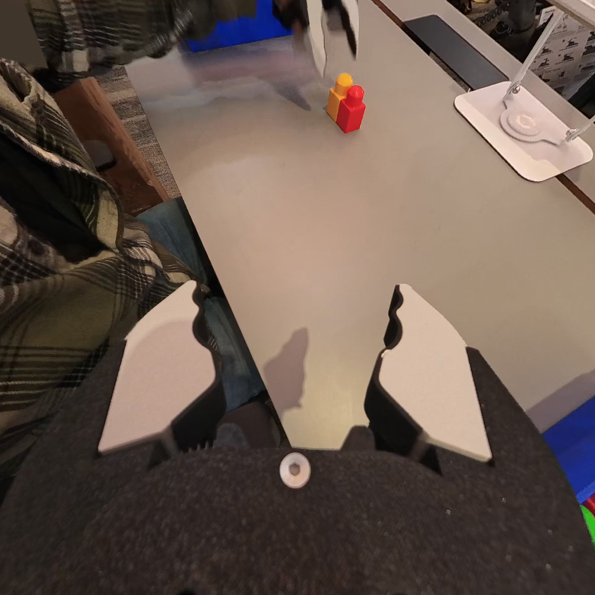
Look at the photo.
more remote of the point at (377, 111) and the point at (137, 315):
the point at (377, 111)
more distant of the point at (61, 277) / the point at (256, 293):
the point at (256, 293)
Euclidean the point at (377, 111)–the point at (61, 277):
0.54 m
